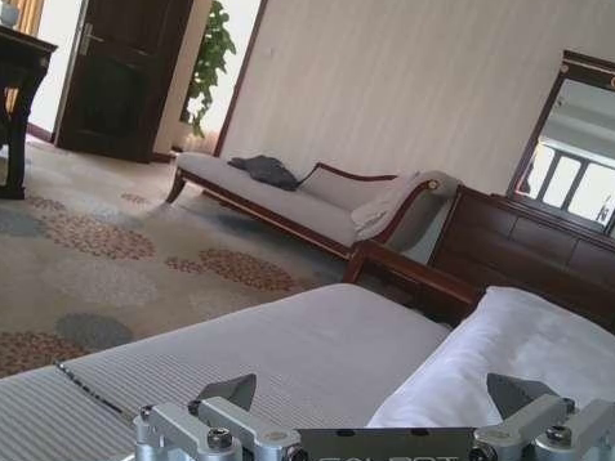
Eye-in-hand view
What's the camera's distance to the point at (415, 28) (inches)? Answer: 144.4 inches.
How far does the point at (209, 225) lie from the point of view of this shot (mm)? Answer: 3499 millimeters.
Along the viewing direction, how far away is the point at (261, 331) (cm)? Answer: 109.4 centimeters.
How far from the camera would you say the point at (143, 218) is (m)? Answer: 3.175 meters.
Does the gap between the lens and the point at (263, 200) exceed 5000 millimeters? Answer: No.
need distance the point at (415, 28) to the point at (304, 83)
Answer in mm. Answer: 928 millimeters.
